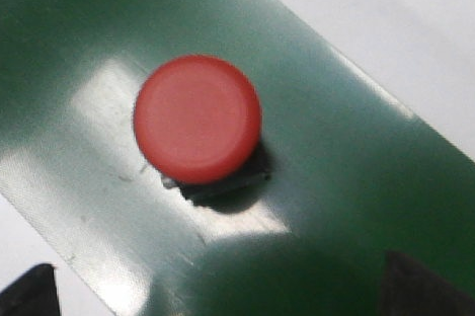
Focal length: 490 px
Shift needed to aim at the long green conveyor belt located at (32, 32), excluding any forward motion in cm? left: 8.4 cm and up: 4.6 cm
How far to the side of the end effector does the red-capped button lie in cm? left: 0.7 cm
Determine the axial distance between the fingertips and the red-capped button. [cm] 3.3 cm
